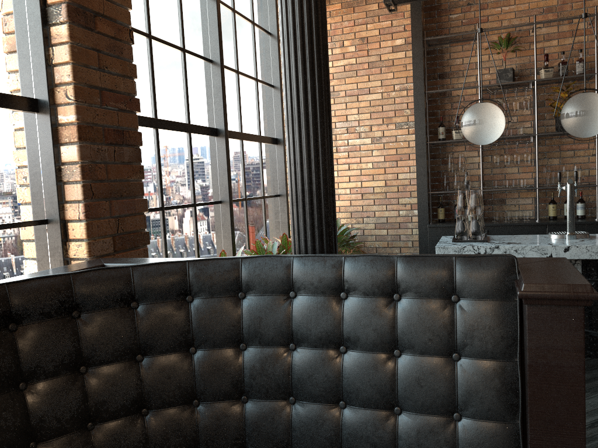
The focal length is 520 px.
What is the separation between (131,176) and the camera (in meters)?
2.71

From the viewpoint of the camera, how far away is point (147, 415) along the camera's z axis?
1.69 meters

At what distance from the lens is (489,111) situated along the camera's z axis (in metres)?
4.01

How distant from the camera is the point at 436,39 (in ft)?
19.3

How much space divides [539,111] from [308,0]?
15.0ft

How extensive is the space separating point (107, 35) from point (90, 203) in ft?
2.81

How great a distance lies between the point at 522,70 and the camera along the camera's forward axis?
19.1 feet

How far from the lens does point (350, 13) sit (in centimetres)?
603

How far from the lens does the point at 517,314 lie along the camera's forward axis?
4.99 feet

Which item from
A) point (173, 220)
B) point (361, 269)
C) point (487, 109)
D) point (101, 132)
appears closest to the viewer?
point (361, 269)

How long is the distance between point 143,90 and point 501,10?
14.8ft

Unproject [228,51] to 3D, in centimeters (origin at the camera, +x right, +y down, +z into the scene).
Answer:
(-58, -141, 422)

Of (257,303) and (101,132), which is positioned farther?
(101,132)

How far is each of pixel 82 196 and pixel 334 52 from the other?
4.43m

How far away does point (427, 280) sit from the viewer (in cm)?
160

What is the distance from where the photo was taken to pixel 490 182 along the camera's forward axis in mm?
6062

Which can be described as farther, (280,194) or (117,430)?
(280,194)

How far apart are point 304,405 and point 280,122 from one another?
12.4 feet

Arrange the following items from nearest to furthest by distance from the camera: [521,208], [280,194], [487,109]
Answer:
[487,109]
[280,194]
[521,208]

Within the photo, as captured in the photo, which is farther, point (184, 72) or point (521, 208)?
point (521, 208)

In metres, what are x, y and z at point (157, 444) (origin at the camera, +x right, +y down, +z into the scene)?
(-0.46, 0.71, 1.67)

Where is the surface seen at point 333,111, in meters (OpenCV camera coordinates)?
(0.41, -1.35, 6.20)

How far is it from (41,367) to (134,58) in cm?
210
